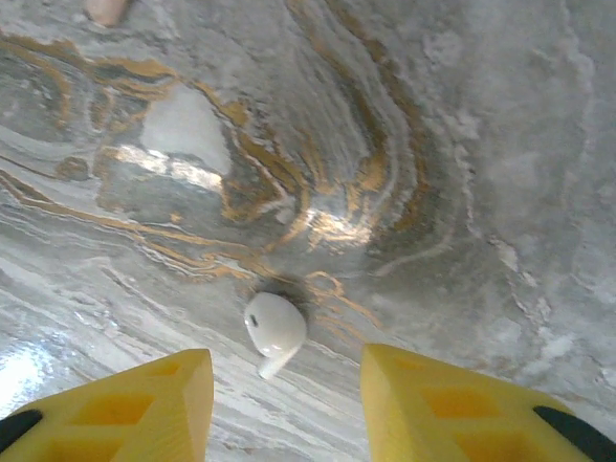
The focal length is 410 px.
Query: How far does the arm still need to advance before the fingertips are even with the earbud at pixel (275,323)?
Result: roughly 1.5 cm
